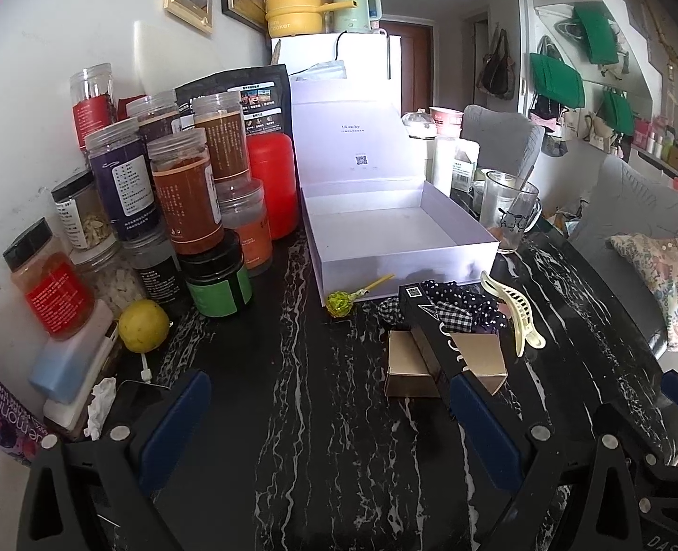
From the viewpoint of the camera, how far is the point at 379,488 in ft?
0.54

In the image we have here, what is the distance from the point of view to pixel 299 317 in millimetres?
307

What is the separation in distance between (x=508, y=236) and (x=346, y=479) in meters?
0.38

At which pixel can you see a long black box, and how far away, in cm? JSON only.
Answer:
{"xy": [428, 331], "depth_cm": 20.4}

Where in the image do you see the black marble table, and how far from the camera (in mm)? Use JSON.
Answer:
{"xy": [310, 463], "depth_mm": 183}

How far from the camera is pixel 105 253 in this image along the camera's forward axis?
23.3 centimetres

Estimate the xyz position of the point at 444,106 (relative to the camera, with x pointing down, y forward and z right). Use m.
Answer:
(-2.163, 3.082, 1.362)

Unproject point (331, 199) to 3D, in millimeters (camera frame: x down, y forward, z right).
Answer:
(-128, 480, -12)

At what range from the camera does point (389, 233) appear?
0.44 meters

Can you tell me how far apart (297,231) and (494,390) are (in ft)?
1.19

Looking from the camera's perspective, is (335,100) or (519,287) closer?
(519,287)

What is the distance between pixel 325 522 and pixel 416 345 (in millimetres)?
154

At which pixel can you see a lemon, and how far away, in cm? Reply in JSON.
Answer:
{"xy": [144, 324], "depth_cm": 23.8}

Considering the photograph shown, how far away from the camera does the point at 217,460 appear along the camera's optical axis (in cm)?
17.8

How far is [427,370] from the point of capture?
0.674 ft

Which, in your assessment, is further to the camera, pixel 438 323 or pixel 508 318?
pixel 508 318

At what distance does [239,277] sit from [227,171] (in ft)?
0.41

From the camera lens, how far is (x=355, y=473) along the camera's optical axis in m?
0.18

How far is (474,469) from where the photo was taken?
0.554ft

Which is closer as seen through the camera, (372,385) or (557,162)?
(372,385)

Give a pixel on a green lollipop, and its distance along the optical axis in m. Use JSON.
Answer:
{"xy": [343, 303], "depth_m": 0.292}

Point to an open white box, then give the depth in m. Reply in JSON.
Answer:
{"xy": [376, 231], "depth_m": 0.443}
